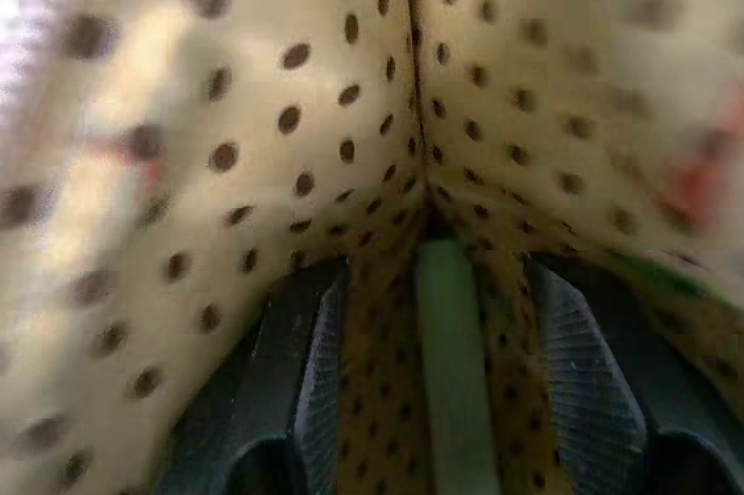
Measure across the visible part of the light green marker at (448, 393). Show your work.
Real span ≈ 1.5 cm
Endpoints: (427, 396), (486, 390)
Span in pixels = sqrt((486 - 427)^2 + (396 - 390)^2) = 59 px
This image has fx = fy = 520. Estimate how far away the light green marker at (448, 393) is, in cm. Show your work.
Depth = focal length * real span / span in pixels = 520 * 1.5 / 59 = 13.2 cm
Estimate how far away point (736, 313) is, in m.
0.067
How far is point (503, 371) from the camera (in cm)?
13.1
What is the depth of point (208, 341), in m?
0.072
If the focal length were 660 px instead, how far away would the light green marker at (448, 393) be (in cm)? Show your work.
Depth = focal length * real span / span in pixels = 660 * 1.5 / 59 = 16.8 cm
